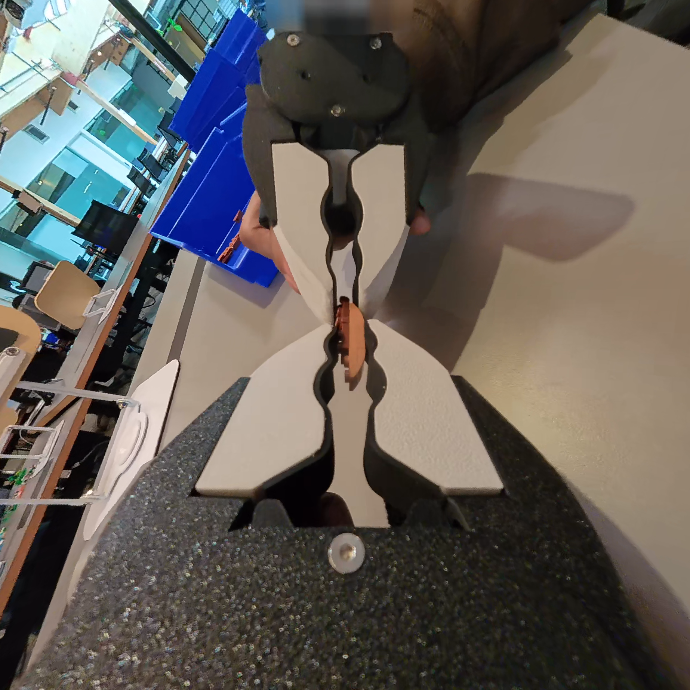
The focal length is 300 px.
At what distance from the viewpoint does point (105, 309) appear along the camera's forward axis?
174.4 cm

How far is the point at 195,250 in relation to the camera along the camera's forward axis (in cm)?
30.9

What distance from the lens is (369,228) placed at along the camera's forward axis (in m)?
0.145

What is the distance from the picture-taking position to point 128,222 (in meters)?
2.867

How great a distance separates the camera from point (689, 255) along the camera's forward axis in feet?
0.418

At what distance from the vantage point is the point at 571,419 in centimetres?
13.0

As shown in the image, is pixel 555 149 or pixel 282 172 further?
pixel 555 149

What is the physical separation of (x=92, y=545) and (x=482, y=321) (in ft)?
1.599

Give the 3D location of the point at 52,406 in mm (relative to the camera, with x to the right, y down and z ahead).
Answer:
(-1492, 314, 1561)

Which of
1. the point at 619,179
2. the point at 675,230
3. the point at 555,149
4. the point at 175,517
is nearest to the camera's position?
the point at 175,517

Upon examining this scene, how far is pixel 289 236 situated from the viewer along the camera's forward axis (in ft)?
0.467

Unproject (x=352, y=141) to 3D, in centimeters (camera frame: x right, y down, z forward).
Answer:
(0.4, -10.7, 16.0)

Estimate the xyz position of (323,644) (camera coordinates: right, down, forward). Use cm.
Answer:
(-0.3, 4.0, 4.0)

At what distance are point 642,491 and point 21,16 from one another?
22.915ft

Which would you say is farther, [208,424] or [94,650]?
[208,424]

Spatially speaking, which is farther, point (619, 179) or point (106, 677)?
point (619, 179)

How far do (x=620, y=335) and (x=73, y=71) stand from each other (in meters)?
8.092

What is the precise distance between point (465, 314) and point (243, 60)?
923 millimetres

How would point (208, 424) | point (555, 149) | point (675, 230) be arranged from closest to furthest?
point (208, 424) < point (675, 230) < point (555, 149)

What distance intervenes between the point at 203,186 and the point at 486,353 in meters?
0.551

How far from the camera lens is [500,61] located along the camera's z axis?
9.09 inches

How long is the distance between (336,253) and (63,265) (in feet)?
6.713

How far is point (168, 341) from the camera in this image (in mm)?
538
